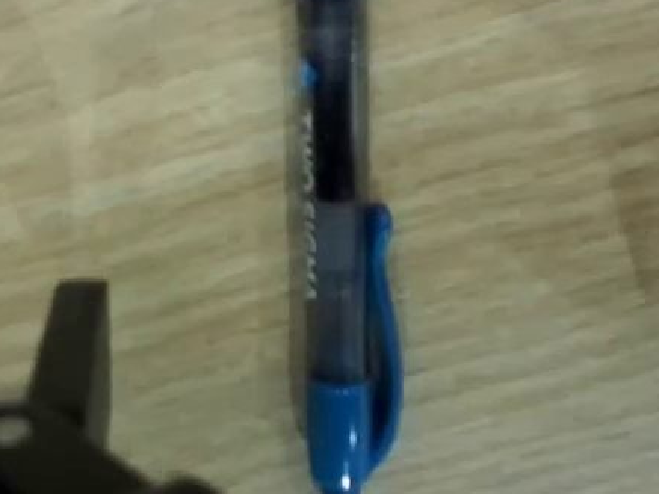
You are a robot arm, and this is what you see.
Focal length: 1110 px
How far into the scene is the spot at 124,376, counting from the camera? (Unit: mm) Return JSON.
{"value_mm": 182}
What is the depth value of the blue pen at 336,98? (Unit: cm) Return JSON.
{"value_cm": 15.9}
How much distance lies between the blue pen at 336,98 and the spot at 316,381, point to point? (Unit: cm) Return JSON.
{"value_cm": 4.5}
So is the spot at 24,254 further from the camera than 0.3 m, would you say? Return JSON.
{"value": false}
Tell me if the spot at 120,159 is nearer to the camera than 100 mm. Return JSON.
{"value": false}
